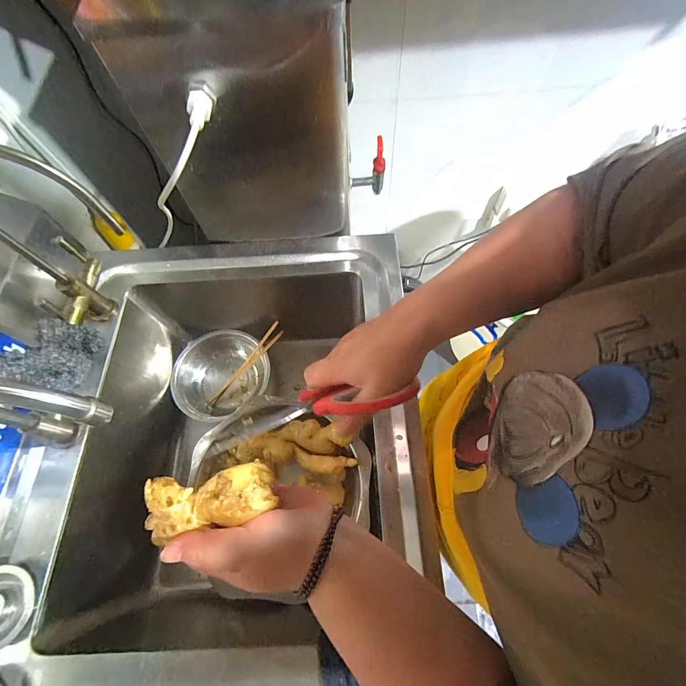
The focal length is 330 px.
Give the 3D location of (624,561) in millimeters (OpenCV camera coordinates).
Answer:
(125, 97, 148)

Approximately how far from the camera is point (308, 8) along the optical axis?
445 mm

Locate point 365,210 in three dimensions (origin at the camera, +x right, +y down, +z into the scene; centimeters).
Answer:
(7.6, -43.7, 109.8)

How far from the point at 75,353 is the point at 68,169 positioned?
37.7 centimetres

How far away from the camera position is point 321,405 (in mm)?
270

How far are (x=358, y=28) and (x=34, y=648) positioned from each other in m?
1.157

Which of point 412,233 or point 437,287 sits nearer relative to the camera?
point 437,287

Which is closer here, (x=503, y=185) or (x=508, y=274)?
(x=508, y=274)

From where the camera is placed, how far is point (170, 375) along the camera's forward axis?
689 mm

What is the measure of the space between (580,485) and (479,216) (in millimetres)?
1146

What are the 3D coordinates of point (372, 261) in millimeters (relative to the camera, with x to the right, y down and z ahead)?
(52, -142, 585)

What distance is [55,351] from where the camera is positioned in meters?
0.445

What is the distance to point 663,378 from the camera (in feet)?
0.568

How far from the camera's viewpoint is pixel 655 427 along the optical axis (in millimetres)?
169

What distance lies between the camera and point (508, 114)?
2.859 feet

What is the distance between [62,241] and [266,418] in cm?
43.0

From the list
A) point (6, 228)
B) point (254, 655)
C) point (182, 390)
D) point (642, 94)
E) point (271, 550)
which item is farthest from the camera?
point (642, 94)

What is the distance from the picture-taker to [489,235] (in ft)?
0.985

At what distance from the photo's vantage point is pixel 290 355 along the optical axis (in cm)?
78.2

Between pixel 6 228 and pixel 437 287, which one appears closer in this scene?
pixel 437 287

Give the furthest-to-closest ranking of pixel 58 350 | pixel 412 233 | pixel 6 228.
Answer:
pixel 412 233 > pixel 6 228 > pixel 58 350

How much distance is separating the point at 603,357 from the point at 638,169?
15.1 cm

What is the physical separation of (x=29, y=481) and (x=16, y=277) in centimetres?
29.2
